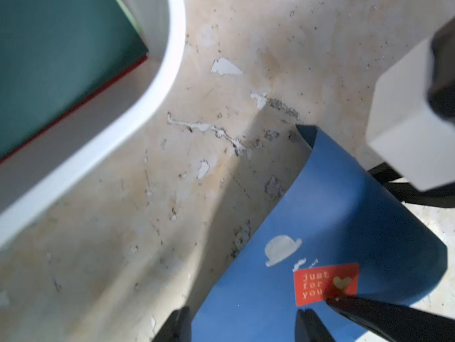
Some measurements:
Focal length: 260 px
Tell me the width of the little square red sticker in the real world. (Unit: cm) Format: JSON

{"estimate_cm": 1.9}

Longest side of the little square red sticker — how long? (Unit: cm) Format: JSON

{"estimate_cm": 3.8}

